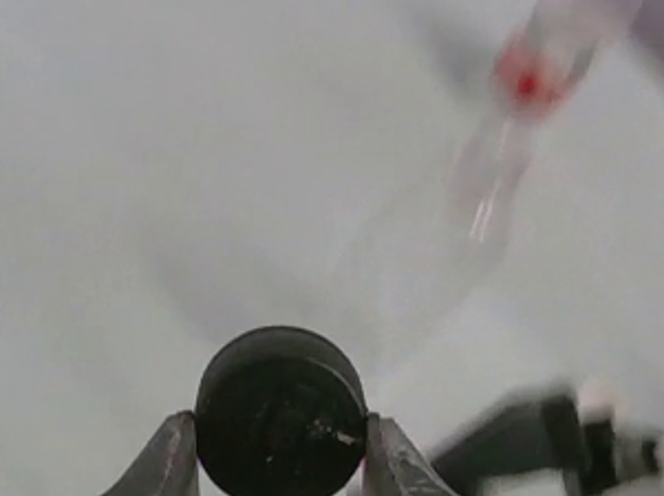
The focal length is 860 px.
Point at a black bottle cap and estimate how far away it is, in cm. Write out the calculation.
Pixel: (281, 408)
Edge pixels: (197, 418), (365, 418)
Size in pixels = 365 - 197 = 168 px
True size ≈ 2.8 cm
Depth = focal length × true size / size in pixels = 860 × 2.8 / 168 = 14.3 cm
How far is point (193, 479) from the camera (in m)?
0.113
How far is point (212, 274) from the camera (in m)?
0.534
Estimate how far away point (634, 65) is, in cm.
71.9
